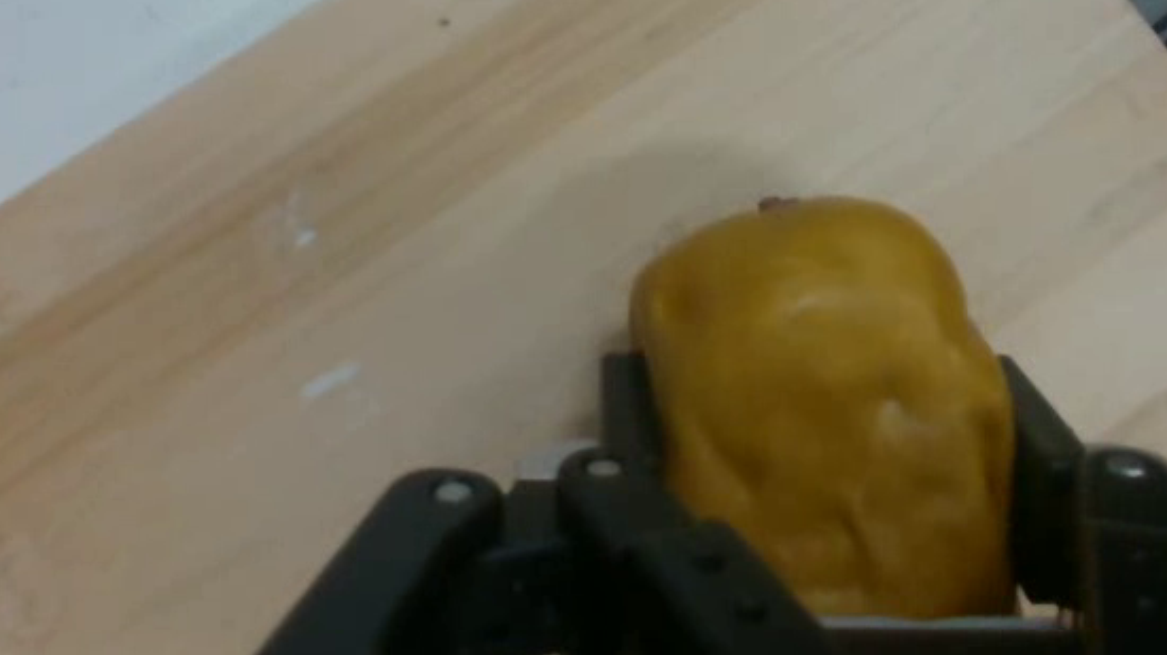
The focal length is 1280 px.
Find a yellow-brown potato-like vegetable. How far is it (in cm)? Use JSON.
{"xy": [832, 395], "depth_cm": 15.5}
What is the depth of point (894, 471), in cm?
15.1
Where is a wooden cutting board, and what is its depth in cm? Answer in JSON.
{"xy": [346, 268], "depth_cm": 22.7}
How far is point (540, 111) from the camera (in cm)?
23.3
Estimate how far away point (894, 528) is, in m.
0.15
